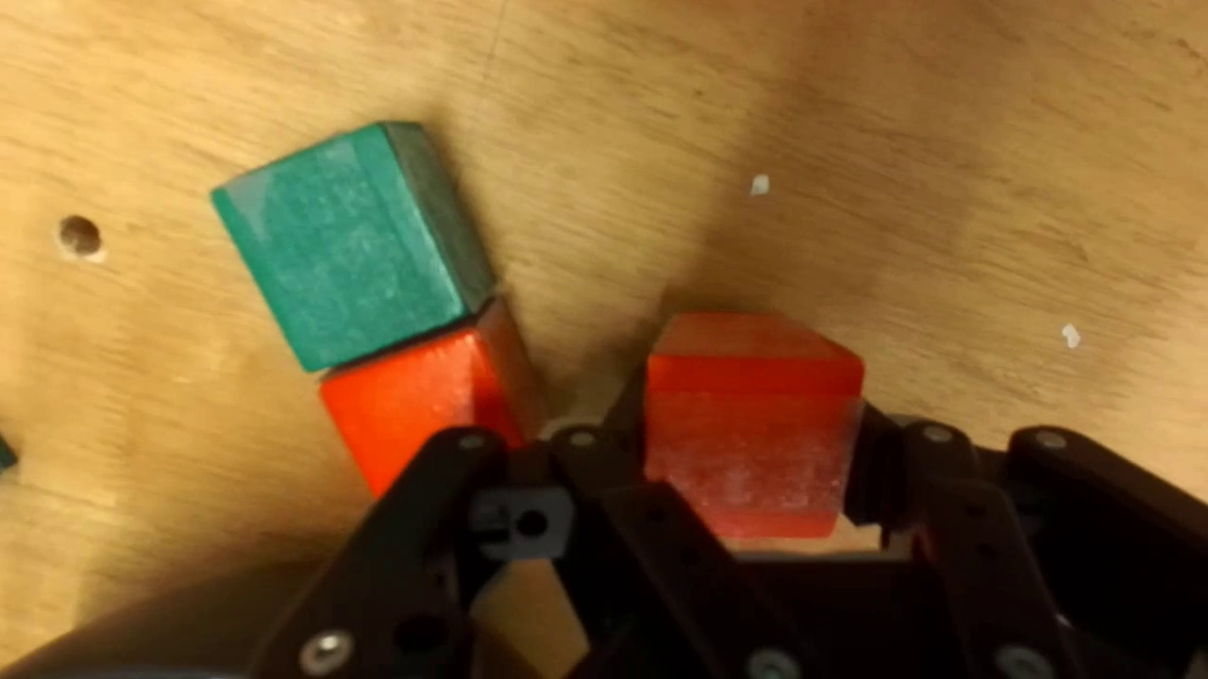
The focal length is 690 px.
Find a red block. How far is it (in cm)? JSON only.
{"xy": [752, 449], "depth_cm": 13.1}
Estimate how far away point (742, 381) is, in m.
0.128
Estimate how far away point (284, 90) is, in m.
0.150
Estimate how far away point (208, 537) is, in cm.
18.3
